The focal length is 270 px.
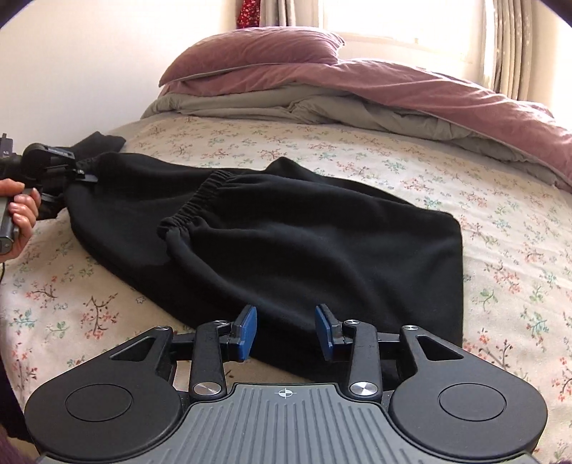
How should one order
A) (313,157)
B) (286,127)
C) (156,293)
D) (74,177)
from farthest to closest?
(286,127) > (313,157) > (74,177) > (156,293)

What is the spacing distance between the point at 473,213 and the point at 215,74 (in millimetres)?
862

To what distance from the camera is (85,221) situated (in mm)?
261

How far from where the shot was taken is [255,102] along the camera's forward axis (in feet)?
2.292

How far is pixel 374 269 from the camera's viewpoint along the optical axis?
215 millimetres

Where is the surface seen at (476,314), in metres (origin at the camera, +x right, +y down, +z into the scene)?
(0.169, 0.061, 0.189)

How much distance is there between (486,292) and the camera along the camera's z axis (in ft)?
0.676

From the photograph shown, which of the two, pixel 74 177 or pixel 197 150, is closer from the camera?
pixel 74 177

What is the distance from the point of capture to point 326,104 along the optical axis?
62.7 centimetres

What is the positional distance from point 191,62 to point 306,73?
453mm

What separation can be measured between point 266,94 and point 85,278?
26.39 inches

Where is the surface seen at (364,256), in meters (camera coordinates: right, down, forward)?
(0.067, 0.008, 0.226)

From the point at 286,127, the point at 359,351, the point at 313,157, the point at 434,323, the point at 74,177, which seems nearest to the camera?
the point at 359,351

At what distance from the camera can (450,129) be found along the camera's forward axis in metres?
0.541

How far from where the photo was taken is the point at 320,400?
0.177ft

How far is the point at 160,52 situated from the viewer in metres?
1.260

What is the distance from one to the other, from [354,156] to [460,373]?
0.457 metres

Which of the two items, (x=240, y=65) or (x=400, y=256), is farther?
(x=240, y=65)

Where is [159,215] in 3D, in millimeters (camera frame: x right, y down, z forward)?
(-145, -36, 277)

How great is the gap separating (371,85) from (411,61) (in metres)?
1.839

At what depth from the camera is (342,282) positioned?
0.634 ft

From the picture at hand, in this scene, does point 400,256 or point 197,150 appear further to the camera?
point 197,150

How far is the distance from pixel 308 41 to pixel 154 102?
65.9cm
